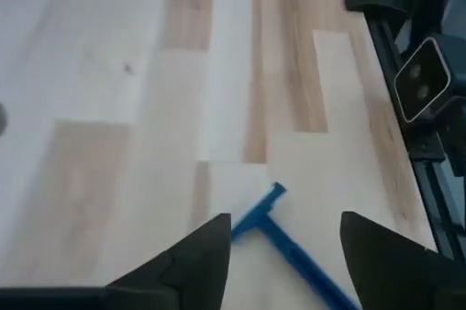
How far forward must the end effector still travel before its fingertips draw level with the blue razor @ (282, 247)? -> 49 millimetres
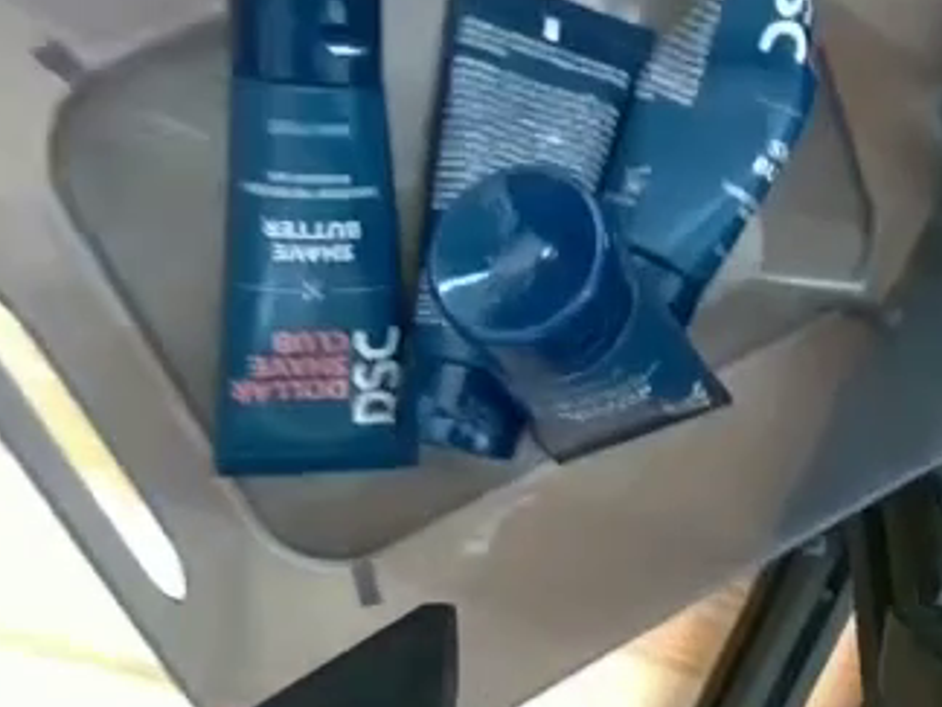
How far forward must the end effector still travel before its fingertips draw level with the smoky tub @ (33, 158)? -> 104 millimetres
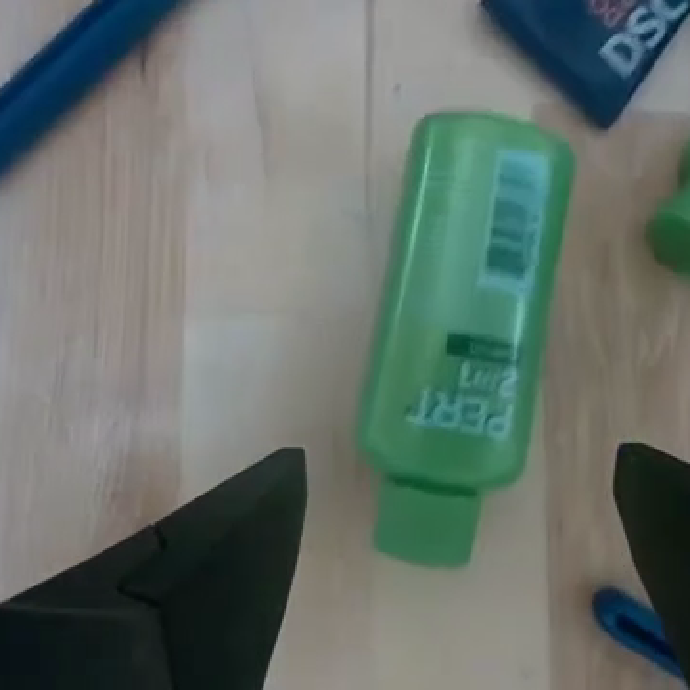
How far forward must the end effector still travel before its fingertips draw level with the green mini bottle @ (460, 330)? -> 26 millimetres
